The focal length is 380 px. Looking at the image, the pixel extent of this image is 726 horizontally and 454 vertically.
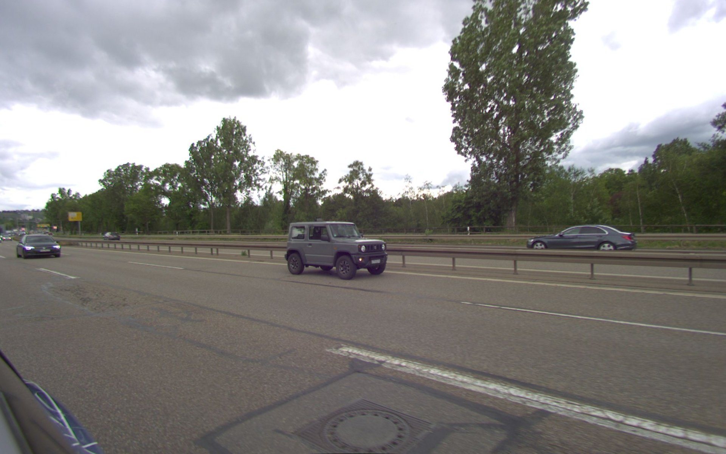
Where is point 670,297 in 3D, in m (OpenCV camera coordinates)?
(6.12, 1.37, 7.36)

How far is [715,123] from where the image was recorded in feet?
80.7

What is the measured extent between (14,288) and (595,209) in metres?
38.1

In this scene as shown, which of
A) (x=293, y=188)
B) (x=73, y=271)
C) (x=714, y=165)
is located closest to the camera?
(x=73, y=271)

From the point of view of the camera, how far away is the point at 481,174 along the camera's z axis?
33507mm

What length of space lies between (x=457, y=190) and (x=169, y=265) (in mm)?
33840

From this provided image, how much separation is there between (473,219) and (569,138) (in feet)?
35.3

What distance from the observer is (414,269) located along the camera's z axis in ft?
42.1

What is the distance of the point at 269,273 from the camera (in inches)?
508

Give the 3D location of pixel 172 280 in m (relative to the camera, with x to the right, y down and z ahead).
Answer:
(-5.53, 1.59, 11.26)

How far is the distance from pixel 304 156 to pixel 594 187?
34359 millimetres

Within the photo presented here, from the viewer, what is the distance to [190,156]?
6194cm

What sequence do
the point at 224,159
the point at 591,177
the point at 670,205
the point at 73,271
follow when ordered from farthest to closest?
1. the point at 224,159
2. the point at 591,177
3. the point at 670,205
4. the point at 73,271

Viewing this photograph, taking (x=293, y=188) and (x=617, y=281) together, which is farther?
(x=293, y=188)

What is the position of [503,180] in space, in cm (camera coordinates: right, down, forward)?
(1202, -363, 3114)

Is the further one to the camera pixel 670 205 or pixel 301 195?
pixel 301 195

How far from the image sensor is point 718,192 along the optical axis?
28.9 meters

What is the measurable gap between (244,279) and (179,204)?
67.8 meters

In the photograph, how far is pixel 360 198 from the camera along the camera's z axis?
48.3m

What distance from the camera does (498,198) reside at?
3522 cm

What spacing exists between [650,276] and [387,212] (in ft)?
124

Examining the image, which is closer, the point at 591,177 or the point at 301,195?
the point at 591,177

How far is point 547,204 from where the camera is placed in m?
35.8
